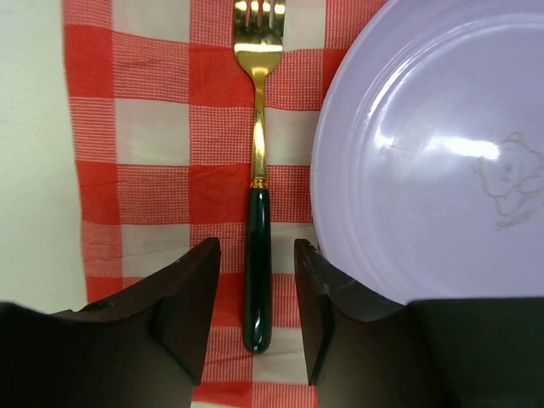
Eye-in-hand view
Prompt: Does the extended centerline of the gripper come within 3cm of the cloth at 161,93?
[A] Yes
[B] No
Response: [B]

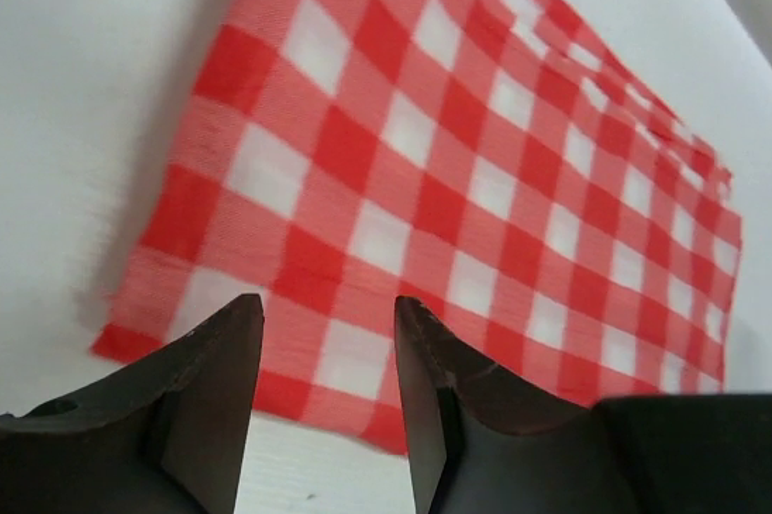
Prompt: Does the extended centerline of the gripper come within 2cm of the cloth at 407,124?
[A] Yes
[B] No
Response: [B]

